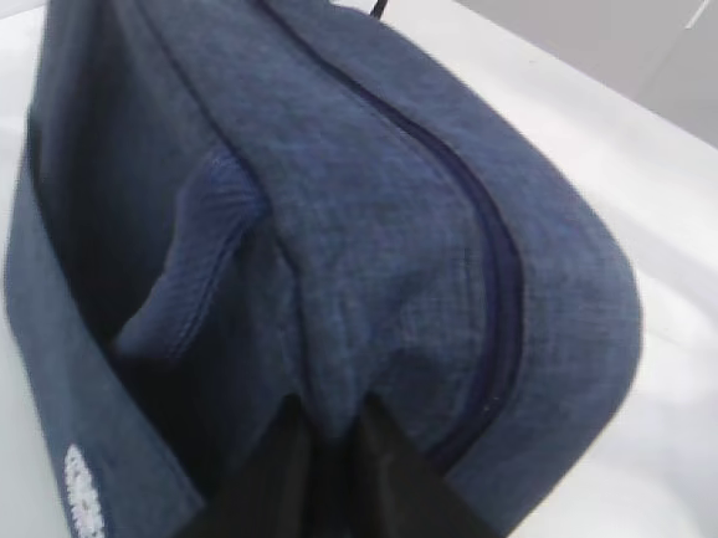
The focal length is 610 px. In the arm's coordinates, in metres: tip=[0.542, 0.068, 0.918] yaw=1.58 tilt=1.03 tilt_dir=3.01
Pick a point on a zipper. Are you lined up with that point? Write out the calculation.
Zipper: at (487, 398)
Where the gripper would land if it went straight down: (332, 438)
Offset right in the image: about 0.030 m
Offset up in the image: about 0.008 m
Image right, in the arm's axes = (cos(yaw), sin(yaw)) = (cos(1.58), sin(1.58)) = (-0.009, 1.000)
Image up, in the arm's axes = (-sin(yaw), cos(yaw)) = (-1.000, -0.009)
Move = offset right * image right + offset up * image up = 0.030 * (-0.009, 1.000) + 0.008 * (-1.000, -0.009) = (-0.008, 0.030) m
Target = tip + move = (0.542, 0.068) + (-0.008, 0.030) = (0.534, 0.098) m
Distance to move = sqrt((-0.008)^2 + 0.030^2) = 0.031 m
Lined up (within 0.02 m)? 0.031 >= 0.02, so no
